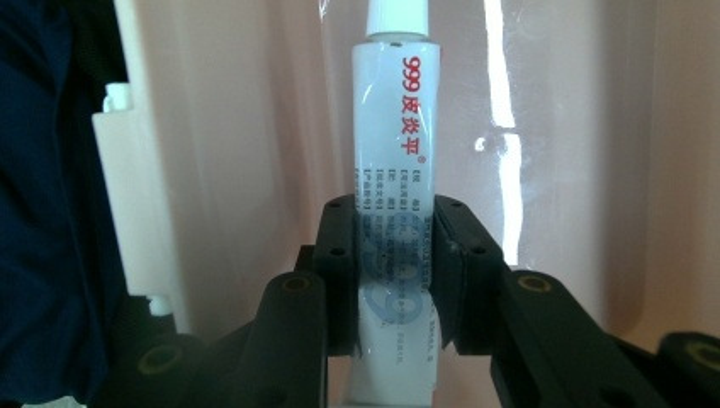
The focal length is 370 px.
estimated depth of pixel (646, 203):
6.6 in
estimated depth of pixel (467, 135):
6.9 in
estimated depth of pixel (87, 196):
10.0 in
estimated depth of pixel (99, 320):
10.7 in
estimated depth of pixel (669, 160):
6.3 in
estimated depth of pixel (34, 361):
10.4 in
